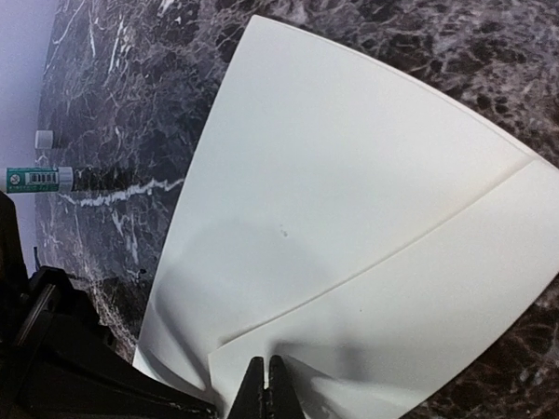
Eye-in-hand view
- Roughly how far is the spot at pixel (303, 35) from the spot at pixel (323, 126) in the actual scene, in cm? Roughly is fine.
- 3 centimetres
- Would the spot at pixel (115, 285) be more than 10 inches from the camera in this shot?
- Nope
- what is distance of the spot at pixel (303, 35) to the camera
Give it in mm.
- 84 millimetres
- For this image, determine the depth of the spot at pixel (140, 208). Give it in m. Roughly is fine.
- 0.15 metres
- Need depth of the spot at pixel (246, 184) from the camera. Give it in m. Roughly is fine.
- 0.10 metres
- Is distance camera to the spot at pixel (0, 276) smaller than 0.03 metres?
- Nope
